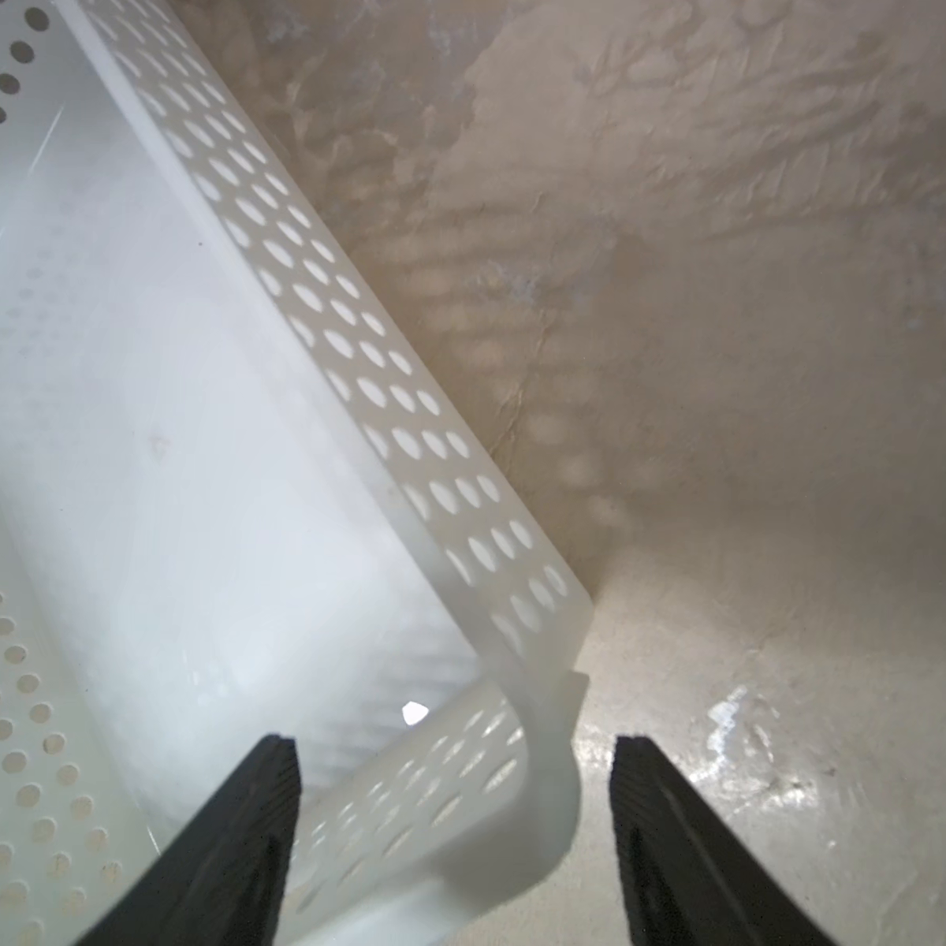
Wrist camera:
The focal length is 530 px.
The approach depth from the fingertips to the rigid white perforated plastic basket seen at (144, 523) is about 13.4cm.
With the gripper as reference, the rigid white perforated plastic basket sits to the left.
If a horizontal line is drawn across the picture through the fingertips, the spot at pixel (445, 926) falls below it.
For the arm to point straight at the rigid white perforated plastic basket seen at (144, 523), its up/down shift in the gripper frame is 3.6cm down.
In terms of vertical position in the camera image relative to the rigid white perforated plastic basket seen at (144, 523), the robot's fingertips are further down.
